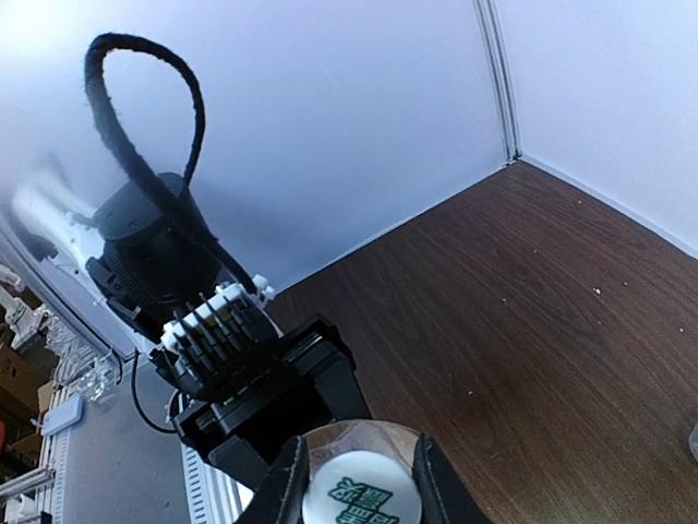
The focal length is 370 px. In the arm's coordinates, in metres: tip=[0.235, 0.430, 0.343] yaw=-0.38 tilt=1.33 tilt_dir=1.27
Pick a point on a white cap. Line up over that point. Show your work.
White cap: pixel (362, 486)
Going straight down, the gripper lands at: (360, 458)
Gap right in the image ≈ 0.004 m
Gap up in the image ≈ -0.012 m
Image right, in the arm's axes = (cos(yaw), sin(yaw)) = (cos(-0.38), sin(-0.38)) = (0.929, -0.371)
Image up, in the arm's axes = (-sin(yaw), cos(yaw)) = (0.371, 0.929)
Move = gap right · image right + gap up · image up = 0.004 · (0.929, -0.371) + (-0.012) · (0.371, 0.929) = (-0.001, -0.013) m
Goal = tip + move = (0.235, 0.430) + (-0.001, -0.013) = (0.234, 0.417) m
Length of the move = √((-0.001)² + (-0.013)²) = 0.013 m
Lined up to begin with (within 0.02 m)? 0.013 < 0.02, so yes
